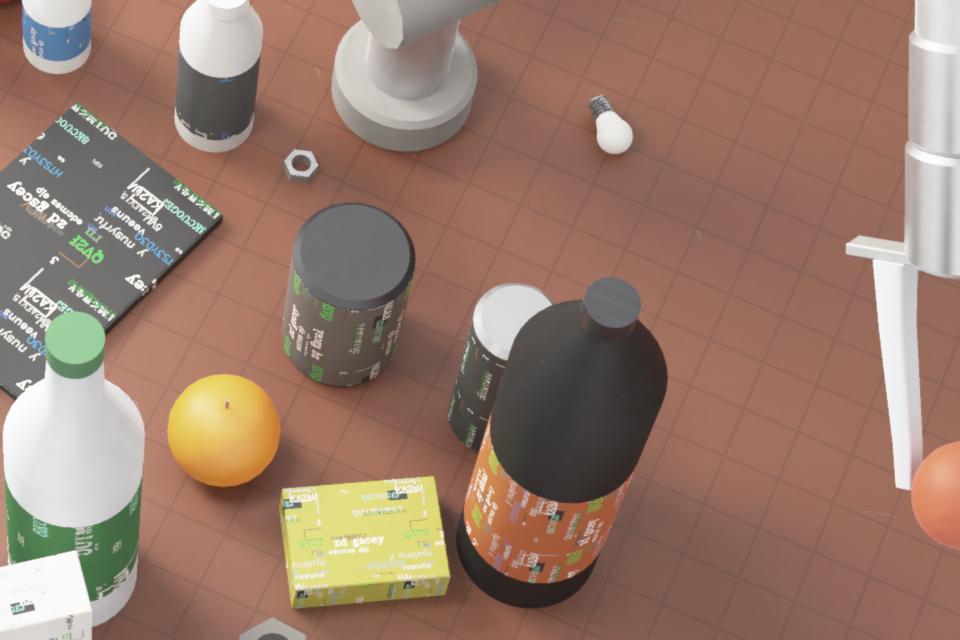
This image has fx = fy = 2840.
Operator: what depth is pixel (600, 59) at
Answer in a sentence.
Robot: The camera is separated from pixel (600, 59) by 1.92 m.
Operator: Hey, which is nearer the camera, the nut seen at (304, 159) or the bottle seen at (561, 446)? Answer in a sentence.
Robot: Between the nut seen at (304, 159) and the bottle seen at (561, 446), the one closer to the camera is the bottle.
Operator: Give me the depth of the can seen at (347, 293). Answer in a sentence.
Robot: The estimated depth of the can seen at (347, 293) from the camera is 1.69 m.
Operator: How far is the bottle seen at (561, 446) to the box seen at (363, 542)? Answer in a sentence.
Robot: Measured in 3D, the distance from the bottle seen at (561, 446) to the box seen at (363, 542) is 0.21 m.
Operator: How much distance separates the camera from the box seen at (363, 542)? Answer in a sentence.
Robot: The distance from the camera to the box seen at (363, 542) is 1.70 m.
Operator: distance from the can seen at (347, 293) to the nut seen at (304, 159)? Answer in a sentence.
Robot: Taking depth into account, the can seen at (347, 293) and the nut seen at (304, 159) are 0.19 m apart.
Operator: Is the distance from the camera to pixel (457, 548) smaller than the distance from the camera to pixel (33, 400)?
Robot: Nope.
